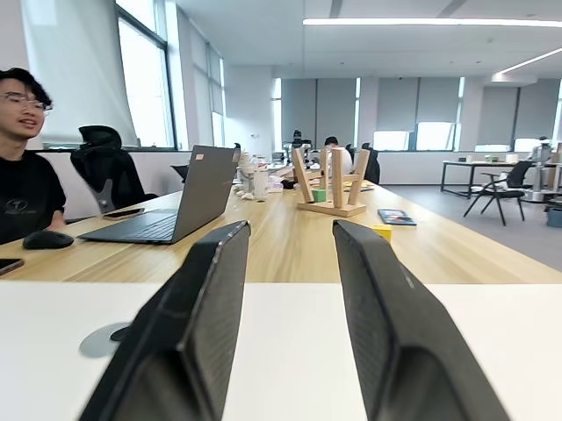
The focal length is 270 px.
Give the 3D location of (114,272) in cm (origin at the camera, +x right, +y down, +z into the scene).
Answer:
(-29.5, 8.8, 46.4)

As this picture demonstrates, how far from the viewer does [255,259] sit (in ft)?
1.69

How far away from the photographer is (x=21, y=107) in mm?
883

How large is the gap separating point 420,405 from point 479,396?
1.3 cm

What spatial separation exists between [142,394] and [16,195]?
1269mm

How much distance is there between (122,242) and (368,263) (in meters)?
0.70

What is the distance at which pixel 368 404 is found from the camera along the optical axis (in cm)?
6.7

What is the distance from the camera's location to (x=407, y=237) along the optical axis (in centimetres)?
64.9

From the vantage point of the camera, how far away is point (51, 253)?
564 mm

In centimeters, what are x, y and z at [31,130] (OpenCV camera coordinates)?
(-87.3, -31.5, 90.9)

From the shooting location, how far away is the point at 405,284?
6.3cm

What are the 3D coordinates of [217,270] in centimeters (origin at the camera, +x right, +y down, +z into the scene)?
(-1.7, 1.2, 6.6)

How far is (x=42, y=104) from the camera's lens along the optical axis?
920 mm

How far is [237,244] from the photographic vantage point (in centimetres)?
8.3

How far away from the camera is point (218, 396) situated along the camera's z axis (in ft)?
0.22

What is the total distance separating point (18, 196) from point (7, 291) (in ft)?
2.50
